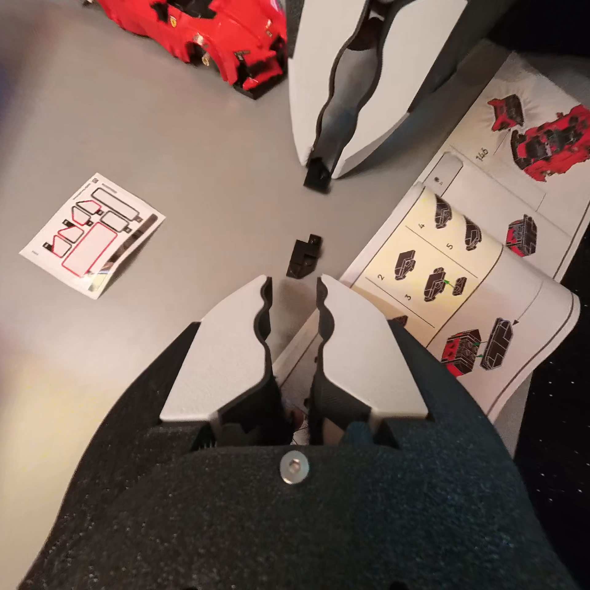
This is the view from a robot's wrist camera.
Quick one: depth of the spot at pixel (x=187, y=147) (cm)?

About 16.9 cm

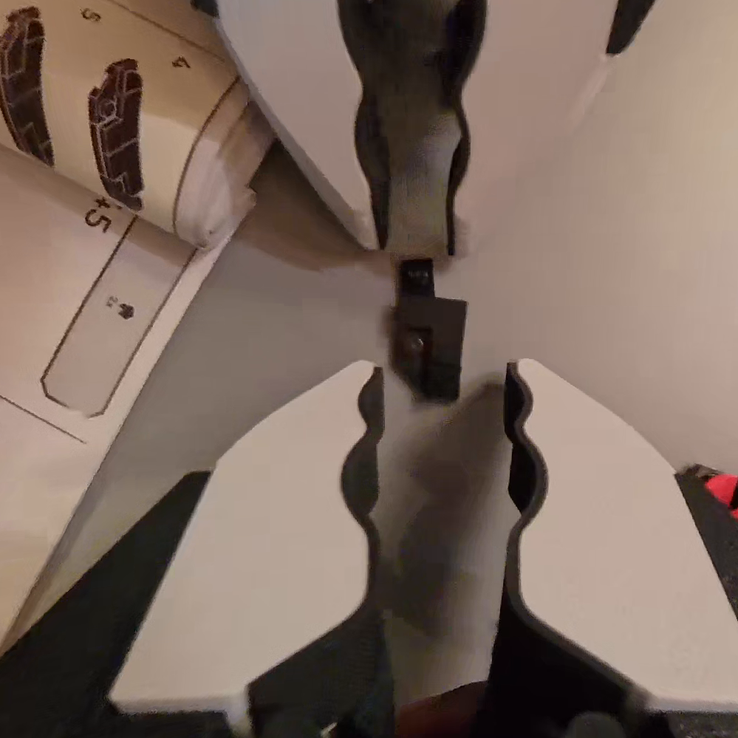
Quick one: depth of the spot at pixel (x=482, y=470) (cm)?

About 14.6 cm

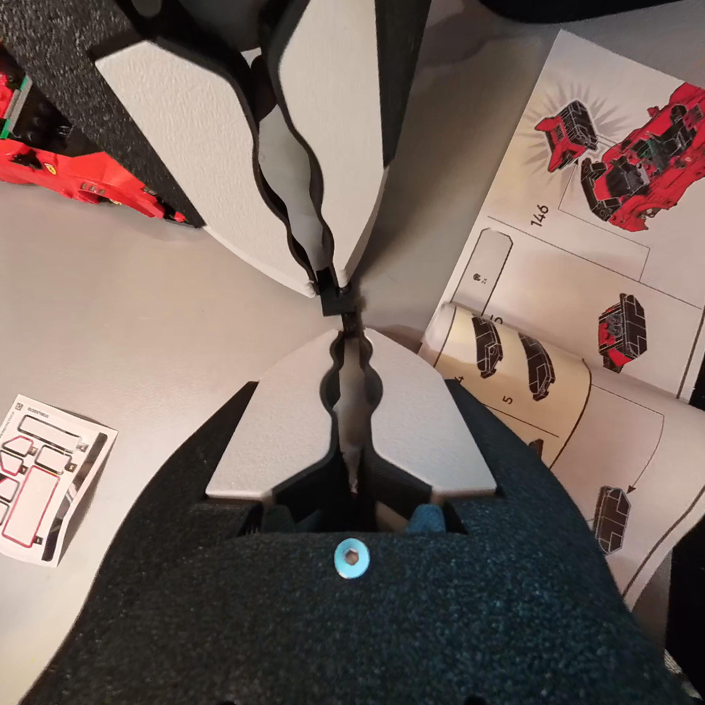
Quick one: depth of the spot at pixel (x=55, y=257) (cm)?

About 15.2 cm

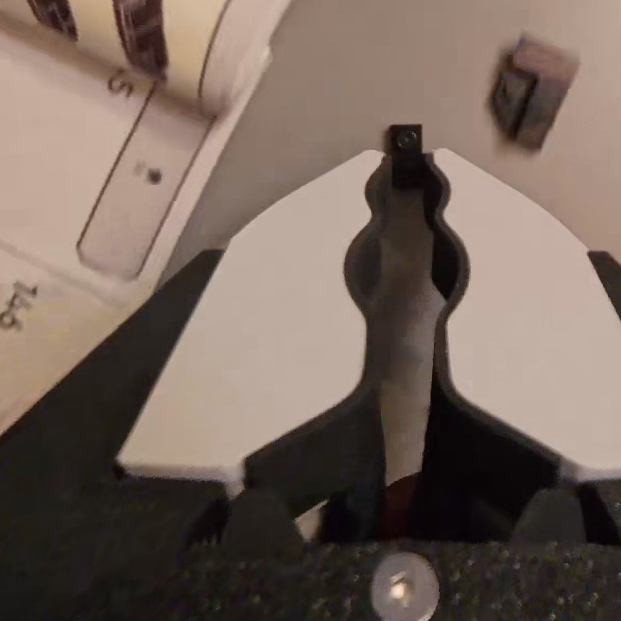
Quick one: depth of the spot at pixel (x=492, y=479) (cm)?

About 7.4 cm

